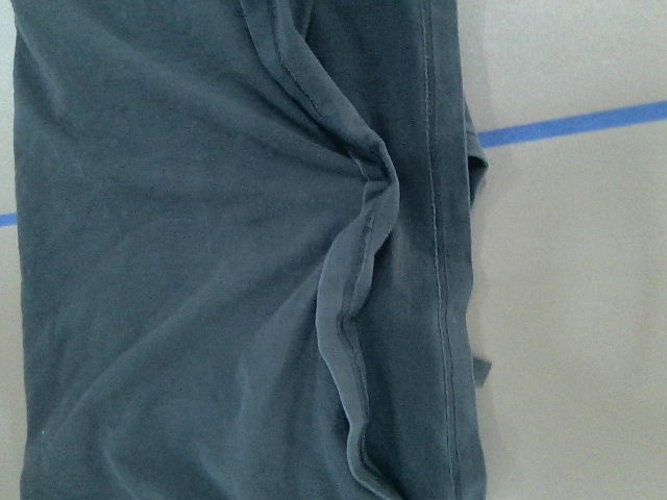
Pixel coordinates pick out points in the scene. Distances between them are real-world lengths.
The vector from point x=363, y=223 to point x=568, y=319 has a length of 5 in.
Between point x=298, y=270 and point x=568, y=319, the one more in the foreground is point x=568, y=319.
The camera sees point x=211, y=80 at a depth of 13 in.
